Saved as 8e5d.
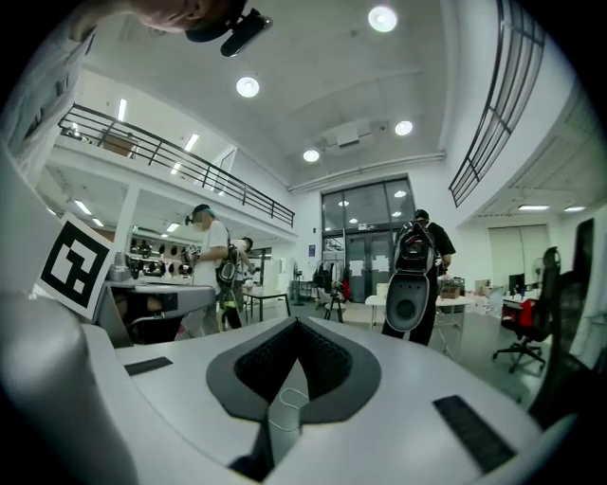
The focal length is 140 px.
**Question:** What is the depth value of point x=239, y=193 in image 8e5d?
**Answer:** around 3.72m

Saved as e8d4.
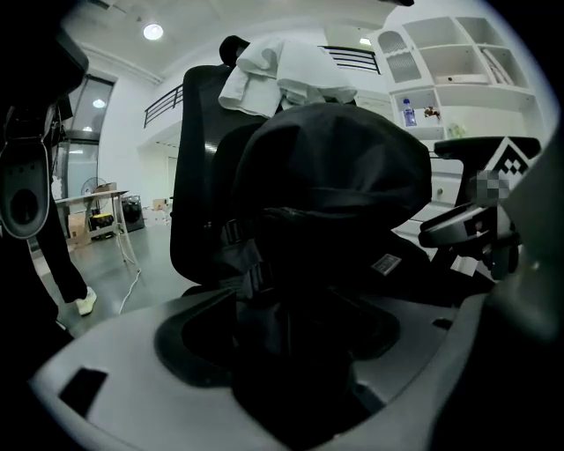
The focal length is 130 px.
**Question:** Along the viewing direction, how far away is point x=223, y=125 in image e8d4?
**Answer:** around 0.20m

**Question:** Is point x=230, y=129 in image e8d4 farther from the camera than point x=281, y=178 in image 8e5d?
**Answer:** no

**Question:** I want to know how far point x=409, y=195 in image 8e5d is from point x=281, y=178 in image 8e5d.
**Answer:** around 4.82m

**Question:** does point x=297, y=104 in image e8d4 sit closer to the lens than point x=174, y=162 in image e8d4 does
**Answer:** yes

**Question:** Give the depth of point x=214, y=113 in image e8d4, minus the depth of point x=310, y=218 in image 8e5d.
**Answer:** -5.40m

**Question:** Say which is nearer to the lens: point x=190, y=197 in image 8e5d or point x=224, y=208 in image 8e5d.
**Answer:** point x=190, y=197 in image 8e5d

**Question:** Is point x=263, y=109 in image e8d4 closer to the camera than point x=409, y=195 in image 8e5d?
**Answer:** yes

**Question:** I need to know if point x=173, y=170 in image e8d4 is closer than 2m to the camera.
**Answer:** no

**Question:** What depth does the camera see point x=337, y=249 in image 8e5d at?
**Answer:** around 5.09m

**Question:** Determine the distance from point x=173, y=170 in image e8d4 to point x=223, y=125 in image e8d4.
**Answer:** around 5.73m

